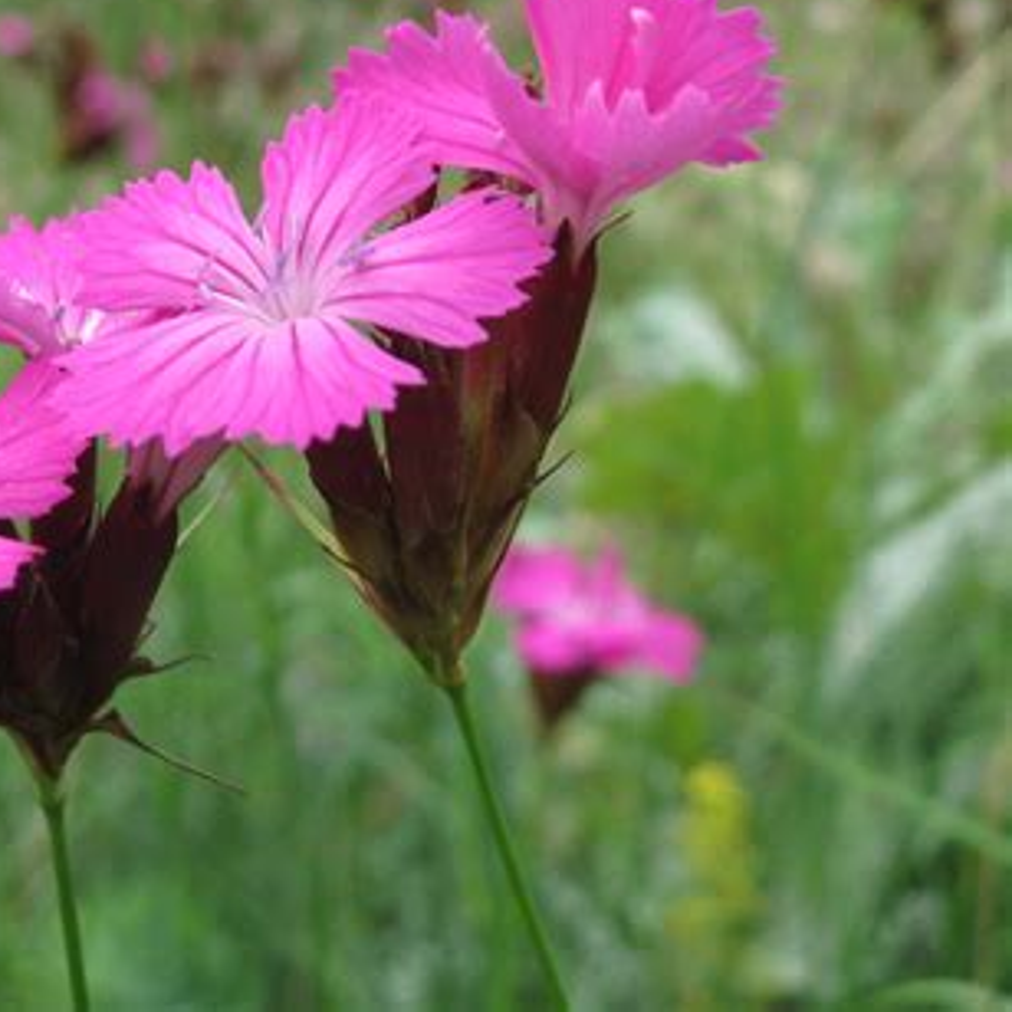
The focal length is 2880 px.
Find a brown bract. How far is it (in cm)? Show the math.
Pixel: (455, 468)
Edges: (382, 619), (570, 234)
Span in the image = √((570 - 382)² + (619 - 234)²) = 428 px
Actual span ≈ 2.3 cm
Depth = focal length · actual span / span in the image = 2880 · 2.3 / 428 = 15.5 cm
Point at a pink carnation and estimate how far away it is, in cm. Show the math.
Pixel: (287, 287)
Edges: (64, 366), (520, 205)
Span in the image = √((520 - 64)² + (366 - 205)²) = 484 px
Actual span ≈ 2.5 cm
Depth = focal length · actual span / span in the image = 2880 · 2.5 / 484 = 14.9 cm
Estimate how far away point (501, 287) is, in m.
0.140
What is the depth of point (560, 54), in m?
0.149
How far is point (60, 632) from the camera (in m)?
0.151
